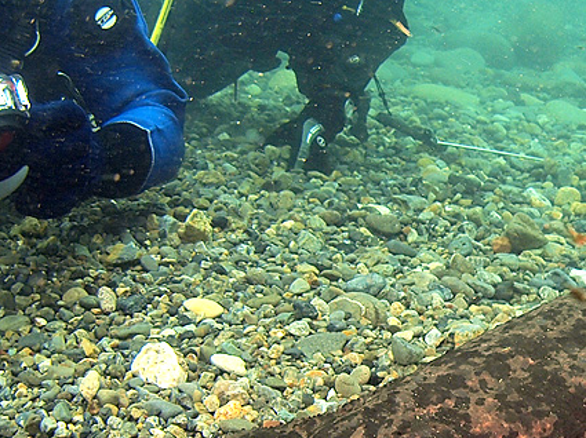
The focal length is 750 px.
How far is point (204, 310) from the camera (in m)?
3.93
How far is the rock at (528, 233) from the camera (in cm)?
539.1
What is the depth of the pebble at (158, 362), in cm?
346.5
